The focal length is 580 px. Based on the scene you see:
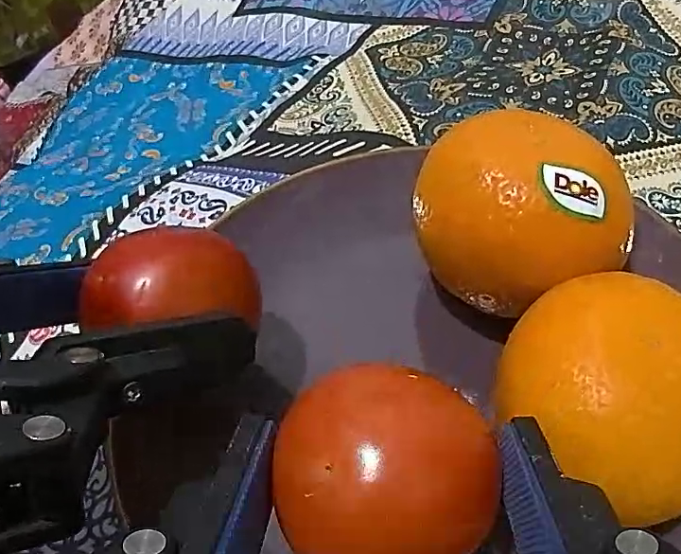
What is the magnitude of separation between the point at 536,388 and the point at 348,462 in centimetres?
4.9

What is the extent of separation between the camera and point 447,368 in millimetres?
170

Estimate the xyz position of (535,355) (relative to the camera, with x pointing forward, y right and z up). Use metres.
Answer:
(0.126, 0.044, -0.018)

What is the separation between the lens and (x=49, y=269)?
153mm

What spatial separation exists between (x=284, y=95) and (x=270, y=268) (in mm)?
149

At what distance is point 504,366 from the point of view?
5.26 inches

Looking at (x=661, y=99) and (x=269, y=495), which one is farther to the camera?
(x=661, y=99)

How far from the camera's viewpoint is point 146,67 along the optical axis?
42.2cm

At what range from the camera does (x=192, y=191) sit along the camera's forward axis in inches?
9.71

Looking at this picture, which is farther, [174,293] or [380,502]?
[174,293]

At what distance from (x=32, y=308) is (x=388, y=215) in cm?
12.3

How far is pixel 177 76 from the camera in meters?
0.40

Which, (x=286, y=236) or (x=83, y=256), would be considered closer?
(x=286, y=236)

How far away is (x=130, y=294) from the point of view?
138mm

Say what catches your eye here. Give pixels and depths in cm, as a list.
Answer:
- stickered orange (521, 209): 14.6 cm

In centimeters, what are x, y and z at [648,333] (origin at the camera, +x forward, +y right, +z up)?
(11.7, 6.8, -1.2)

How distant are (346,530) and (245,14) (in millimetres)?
390

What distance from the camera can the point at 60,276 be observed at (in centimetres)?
15.4
